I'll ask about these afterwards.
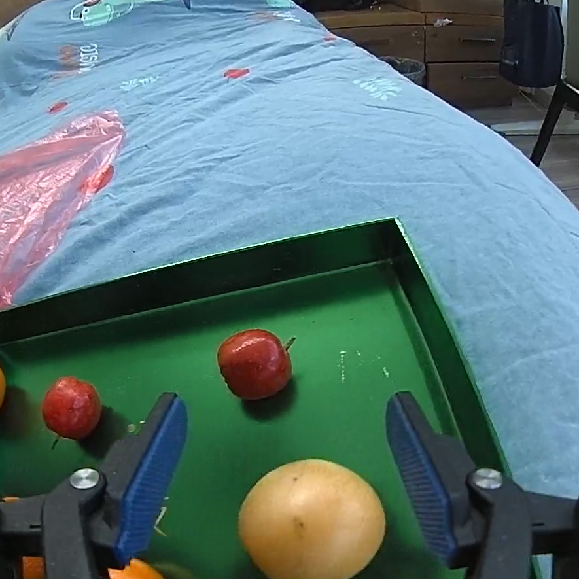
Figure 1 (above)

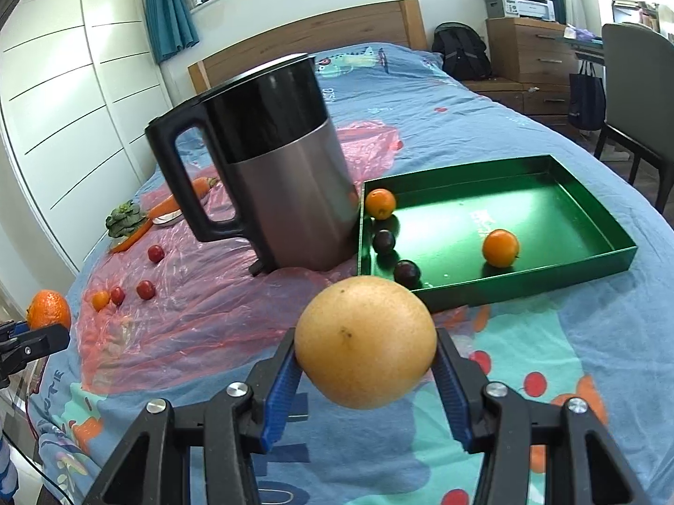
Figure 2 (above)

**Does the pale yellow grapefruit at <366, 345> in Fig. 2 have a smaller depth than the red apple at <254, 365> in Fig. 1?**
Yes

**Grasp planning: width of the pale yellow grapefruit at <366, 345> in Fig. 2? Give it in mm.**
48 mm

